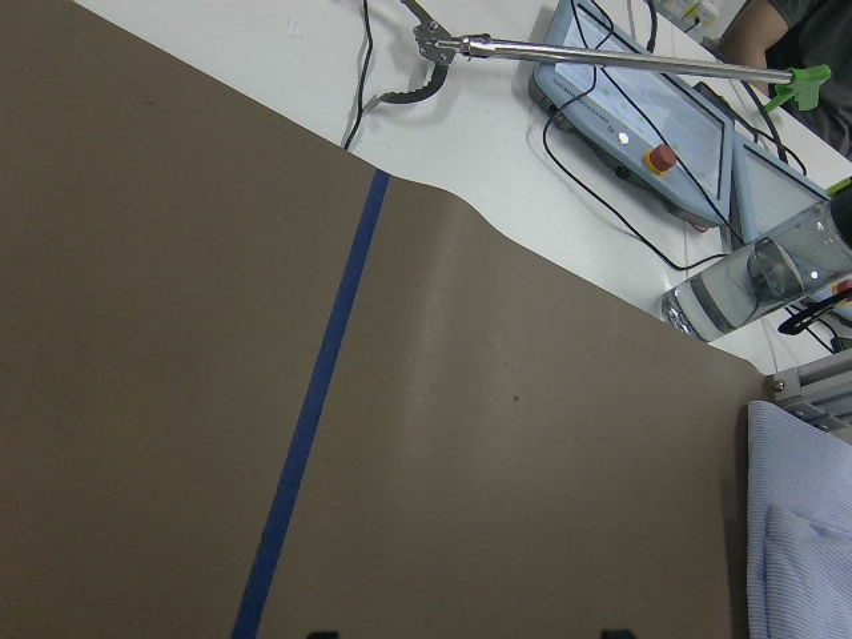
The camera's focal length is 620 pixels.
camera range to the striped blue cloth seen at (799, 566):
436 mm
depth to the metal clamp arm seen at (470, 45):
622 mm
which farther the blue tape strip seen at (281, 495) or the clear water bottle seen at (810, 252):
the clear water bottle
